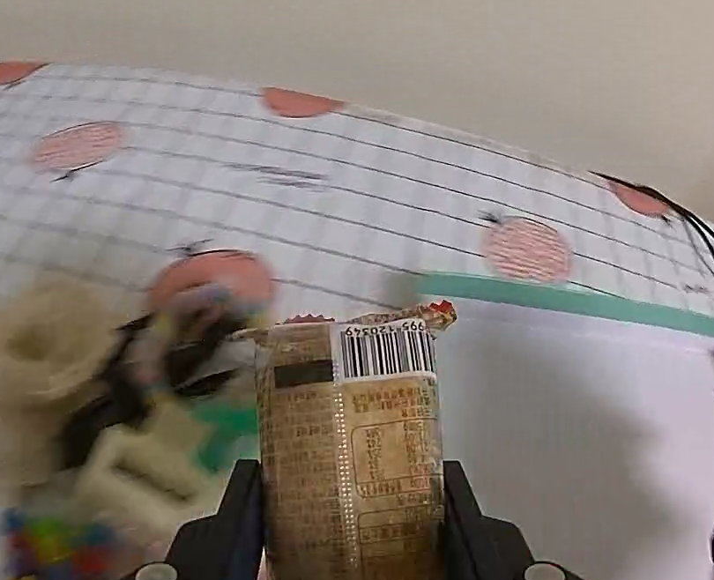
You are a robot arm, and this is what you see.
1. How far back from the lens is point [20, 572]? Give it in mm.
145
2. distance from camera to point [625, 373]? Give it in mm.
283
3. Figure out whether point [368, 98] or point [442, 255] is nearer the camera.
point [442, 255]
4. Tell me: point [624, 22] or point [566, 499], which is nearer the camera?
point [566, 499]
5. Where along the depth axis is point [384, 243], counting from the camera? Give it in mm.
324
